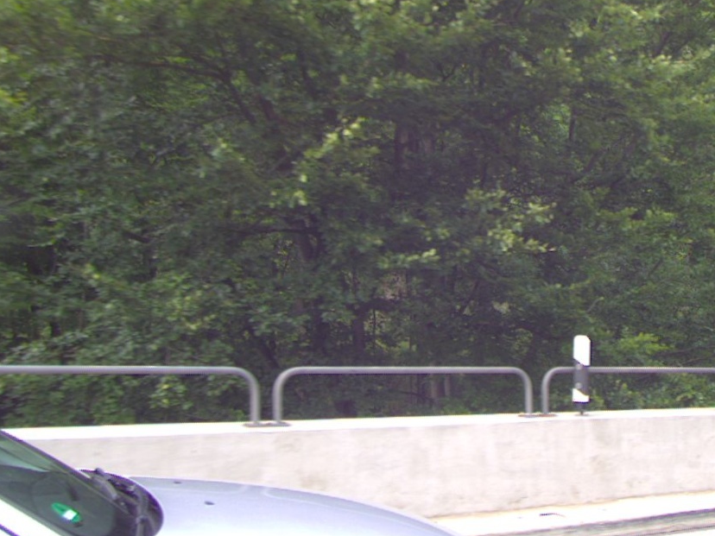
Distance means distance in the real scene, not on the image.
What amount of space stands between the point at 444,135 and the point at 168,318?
11.2 feet

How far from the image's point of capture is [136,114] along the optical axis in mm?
9707

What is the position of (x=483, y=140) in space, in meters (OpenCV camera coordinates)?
(1.71, -1.65, 11.46)

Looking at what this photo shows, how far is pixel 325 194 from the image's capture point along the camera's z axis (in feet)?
31.7

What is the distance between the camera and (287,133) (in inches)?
360

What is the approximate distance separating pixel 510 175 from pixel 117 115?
780cm

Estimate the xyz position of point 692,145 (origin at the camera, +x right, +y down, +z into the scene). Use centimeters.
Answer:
(558, -197, 1382)

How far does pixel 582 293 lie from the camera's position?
11486 mm

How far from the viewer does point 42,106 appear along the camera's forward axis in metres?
9.22

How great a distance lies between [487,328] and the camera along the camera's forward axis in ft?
47.3

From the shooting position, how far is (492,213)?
29.8ft

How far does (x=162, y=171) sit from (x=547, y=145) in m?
5.49

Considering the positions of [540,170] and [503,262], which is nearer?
[503,262]

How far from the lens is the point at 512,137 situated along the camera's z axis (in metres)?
10.3

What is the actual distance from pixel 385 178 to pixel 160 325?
344cm

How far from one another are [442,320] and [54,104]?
22.8 feet

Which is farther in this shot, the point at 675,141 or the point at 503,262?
the point at 675,141

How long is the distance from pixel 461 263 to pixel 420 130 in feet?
5.31

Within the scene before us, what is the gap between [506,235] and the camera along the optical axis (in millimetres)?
8619

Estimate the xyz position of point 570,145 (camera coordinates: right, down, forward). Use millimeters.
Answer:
(3003, -1655, 11837)
